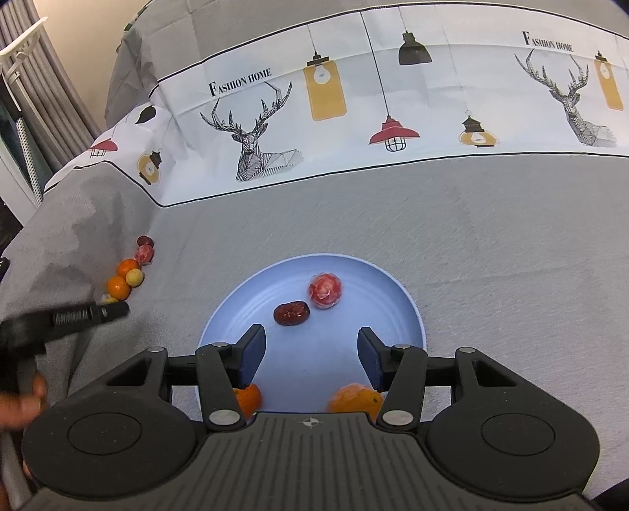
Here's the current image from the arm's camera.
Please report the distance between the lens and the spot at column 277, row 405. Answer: I'd say 224 millimetres.
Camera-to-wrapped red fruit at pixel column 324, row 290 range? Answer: Close to 256 millimetres.
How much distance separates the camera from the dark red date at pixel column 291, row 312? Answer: Maybe 263 millimetres.
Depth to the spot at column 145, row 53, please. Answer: Around 431 millimetres.
